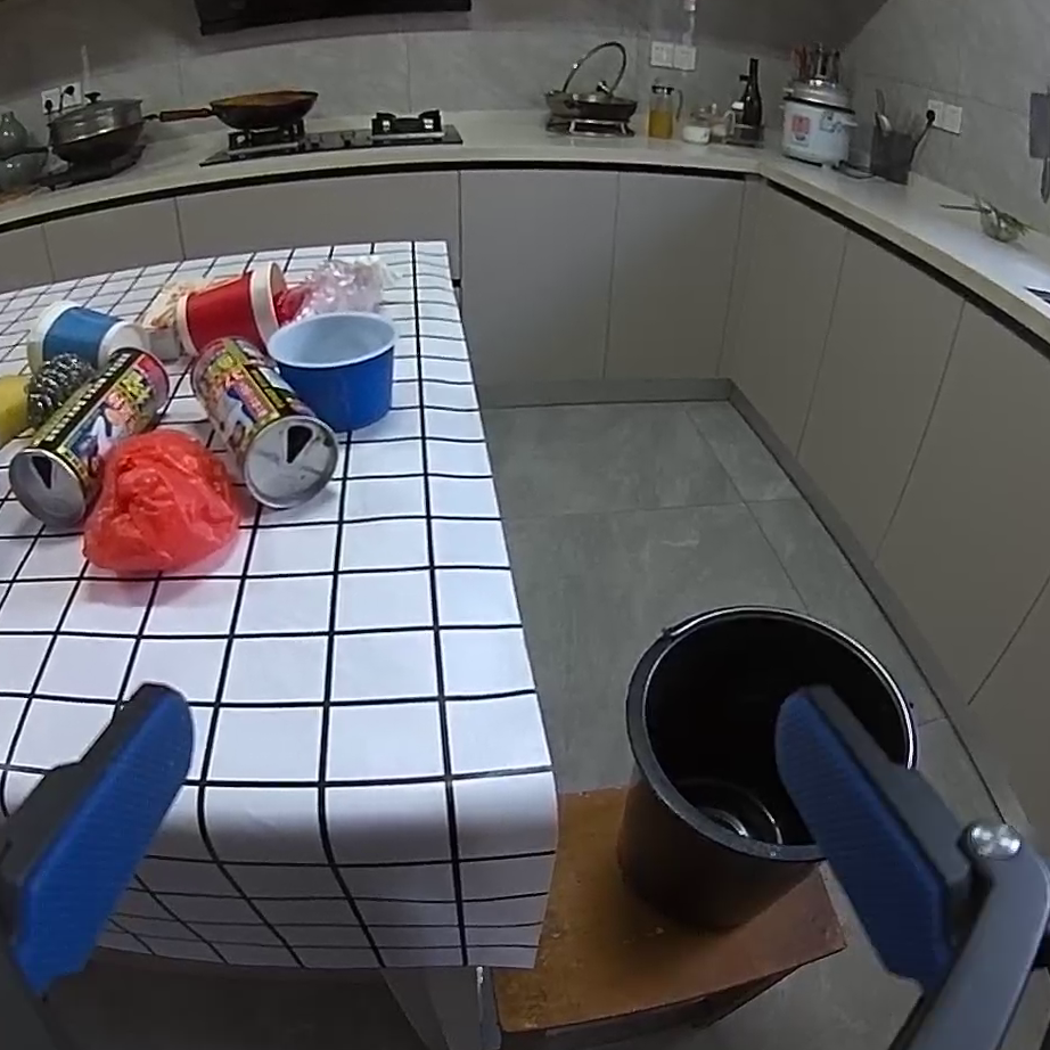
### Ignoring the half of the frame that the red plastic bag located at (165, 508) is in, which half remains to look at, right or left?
right

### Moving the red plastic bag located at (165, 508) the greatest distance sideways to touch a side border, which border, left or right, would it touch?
right

